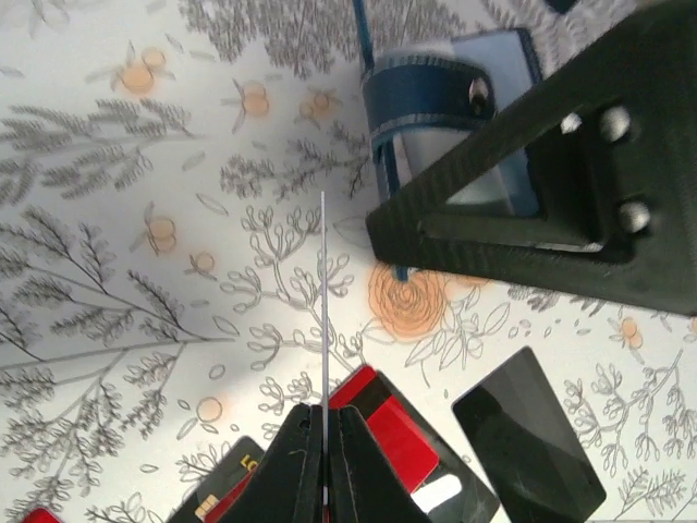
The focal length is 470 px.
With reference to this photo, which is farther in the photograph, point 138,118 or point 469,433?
point 469,433

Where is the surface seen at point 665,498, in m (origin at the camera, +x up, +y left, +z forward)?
(-0.123, -0.164, 0.253)

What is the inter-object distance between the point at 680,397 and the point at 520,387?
0.363ft

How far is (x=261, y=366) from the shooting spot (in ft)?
0.59

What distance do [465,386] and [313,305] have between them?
81 mm

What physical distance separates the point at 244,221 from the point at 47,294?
7.5 cm

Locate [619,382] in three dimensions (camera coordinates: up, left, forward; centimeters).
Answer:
(-6.3, -14.0, 25.3)

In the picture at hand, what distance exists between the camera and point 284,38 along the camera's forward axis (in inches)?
8.13

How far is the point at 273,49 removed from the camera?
0.20 m

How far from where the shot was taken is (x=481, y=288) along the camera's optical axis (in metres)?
0.23

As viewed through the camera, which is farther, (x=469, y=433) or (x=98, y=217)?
(x=469, y=433)

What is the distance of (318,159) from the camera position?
0.20m

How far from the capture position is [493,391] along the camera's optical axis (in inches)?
8.72

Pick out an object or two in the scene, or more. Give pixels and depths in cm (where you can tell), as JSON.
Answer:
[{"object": "thin card", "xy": [323, 294]}, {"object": "red card", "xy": [393, 424], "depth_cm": 19.9}, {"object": "open navy card holder", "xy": [463, 98], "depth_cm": 14.1}, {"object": "plain black card", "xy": [527, 436], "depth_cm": 22.5}]

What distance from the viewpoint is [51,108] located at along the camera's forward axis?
0.16m

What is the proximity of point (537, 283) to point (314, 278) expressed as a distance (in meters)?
0.10

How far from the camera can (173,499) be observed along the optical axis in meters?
0.16

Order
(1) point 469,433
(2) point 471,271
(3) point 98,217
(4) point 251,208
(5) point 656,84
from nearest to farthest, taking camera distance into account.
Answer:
(5) point 656,84
(2) point 471,271
(3) point 98,217
(4) point 251,208
(1) point 469,433
